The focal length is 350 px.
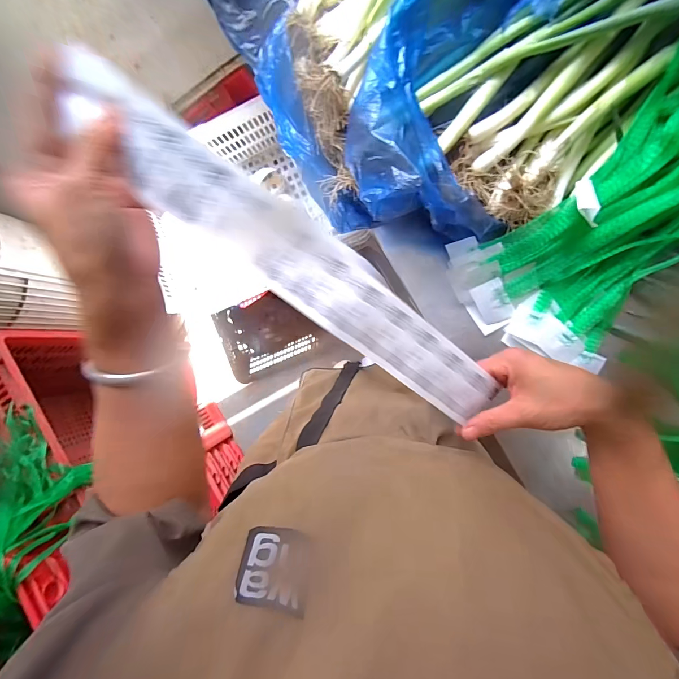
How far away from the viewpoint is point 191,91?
1044mm

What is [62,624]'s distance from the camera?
16.5 centimetres

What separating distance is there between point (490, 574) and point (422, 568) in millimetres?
37

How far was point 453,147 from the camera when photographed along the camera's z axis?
40.9 centimetres

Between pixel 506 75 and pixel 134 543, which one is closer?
pixel 134 543

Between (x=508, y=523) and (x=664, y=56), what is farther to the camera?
(x=664, y=56)

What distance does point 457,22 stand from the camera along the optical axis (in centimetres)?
38.3

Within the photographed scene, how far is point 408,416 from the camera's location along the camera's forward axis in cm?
39.8

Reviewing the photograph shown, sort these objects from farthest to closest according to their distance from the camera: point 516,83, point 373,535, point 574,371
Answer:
point 516,83, point 574,371, point 373,535

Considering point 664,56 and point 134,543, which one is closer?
point 134,543

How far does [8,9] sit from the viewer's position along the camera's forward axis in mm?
707

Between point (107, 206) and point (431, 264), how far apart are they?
1.293 feet

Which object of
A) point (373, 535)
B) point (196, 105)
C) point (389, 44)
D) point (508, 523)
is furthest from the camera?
point (196, 105)

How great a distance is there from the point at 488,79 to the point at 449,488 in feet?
1.43

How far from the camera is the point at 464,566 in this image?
19.1 cm

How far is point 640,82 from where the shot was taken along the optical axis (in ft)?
1.27

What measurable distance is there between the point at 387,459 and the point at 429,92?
1.344 ft

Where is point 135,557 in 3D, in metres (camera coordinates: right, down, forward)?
(-0.122, 0.130, 0.206)

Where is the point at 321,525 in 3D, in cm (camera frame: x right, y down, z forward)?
(-1.1, 11.2, 20.8)

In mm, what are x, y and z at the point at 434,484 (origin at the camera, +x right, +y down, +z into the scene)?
(69, 106, 252)

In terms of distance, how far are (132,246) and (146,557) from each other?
191 mm

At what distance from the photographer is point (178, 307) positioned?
1.40m

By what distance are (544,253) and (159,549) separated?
19.27 inches
